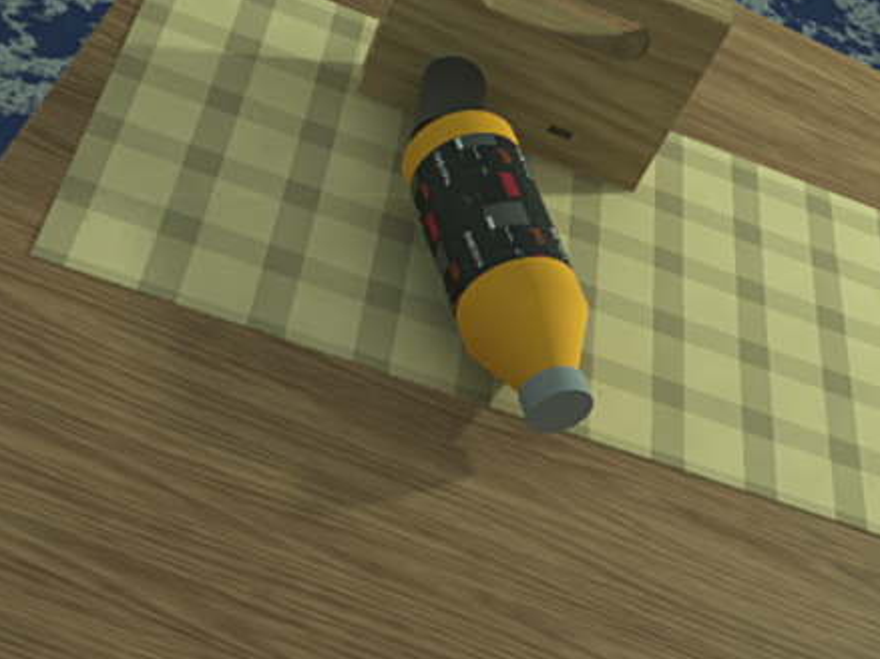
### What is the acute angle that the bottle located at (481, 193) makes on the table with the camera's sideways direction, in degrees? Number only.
73

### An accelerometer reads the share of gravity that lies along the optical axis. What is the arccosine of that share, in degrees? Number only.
48

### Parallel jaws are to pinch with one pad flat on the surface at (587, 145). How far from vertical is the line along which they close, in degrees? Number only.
90

